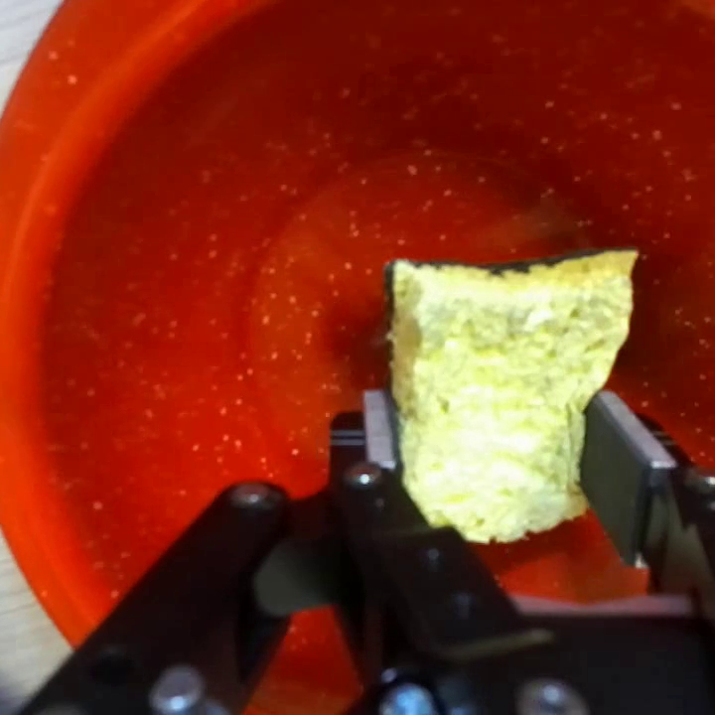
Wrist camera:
To centre the sponge in the frame, would a right or left pan of the camera help?
Right

Does the sponge come before or after the image centre in a right-to-left scan?
Before

